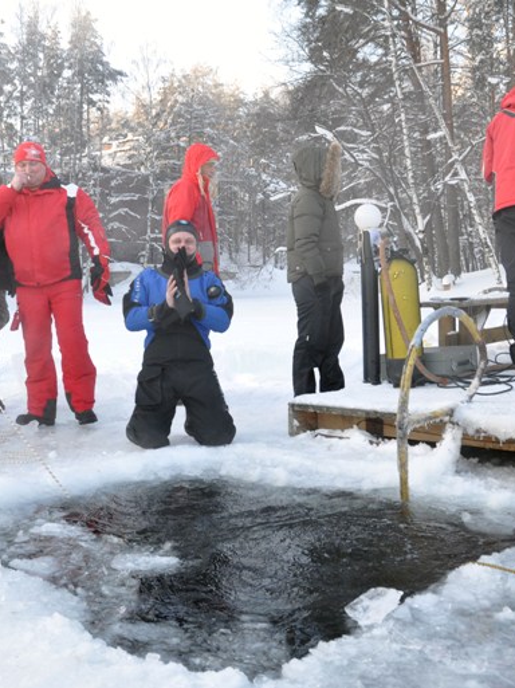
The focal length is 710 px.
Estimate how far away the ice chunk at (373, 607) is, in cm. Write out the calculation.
Edges: (351, 622), (398, 590)
Actual span ≈ 17.1 cm
Span in pixels = √((398 − 351)² + (622 − 590)²) = 57 px
Distance = focal length × actual span / span in pixels = 710 × 17.1 / 57 = 213.0 cm
